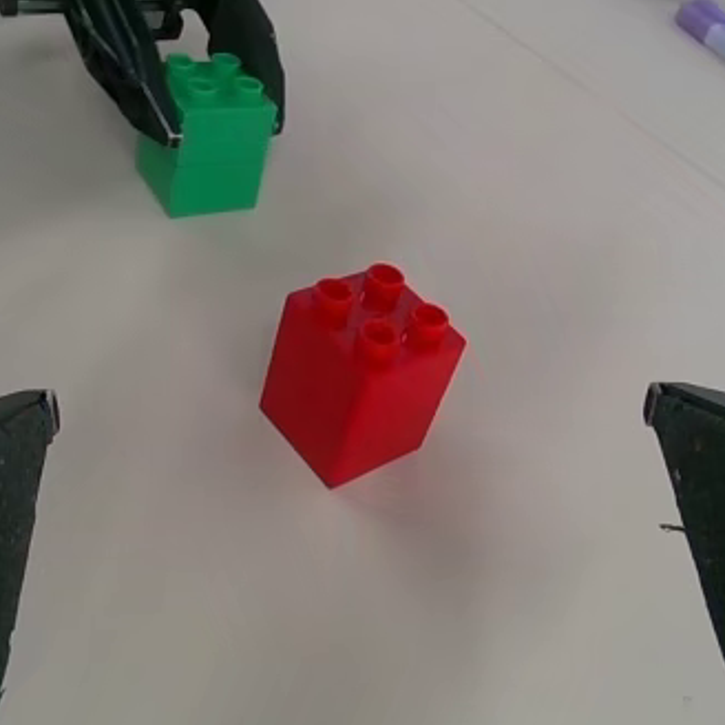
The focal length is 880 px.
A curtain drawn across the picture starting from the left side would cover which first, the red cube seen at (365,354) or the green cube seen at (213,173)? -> The green cube.
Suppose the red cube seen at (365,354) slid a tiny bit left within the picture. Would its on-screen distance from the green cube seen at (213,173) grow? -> No.
